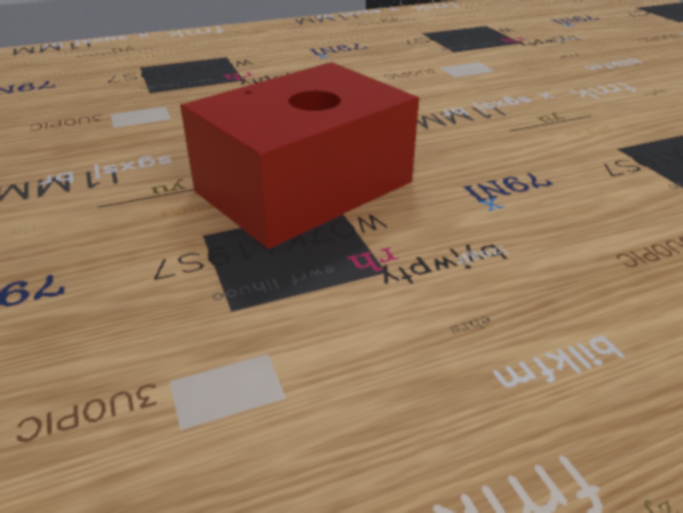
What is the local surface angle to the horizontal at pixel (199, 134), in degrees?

Around 90°.

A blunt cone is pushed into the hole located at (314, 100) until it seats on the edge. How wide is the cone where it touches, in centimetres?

Around 3.0cm.

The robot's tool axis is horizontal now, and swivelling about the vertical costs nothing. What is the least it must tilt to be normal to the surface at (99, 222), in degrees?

Around 90°.

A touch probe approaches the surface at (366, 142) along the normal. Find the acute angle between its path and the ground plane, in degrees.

Around 0°.

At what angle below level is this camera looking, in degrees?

Around 37°.

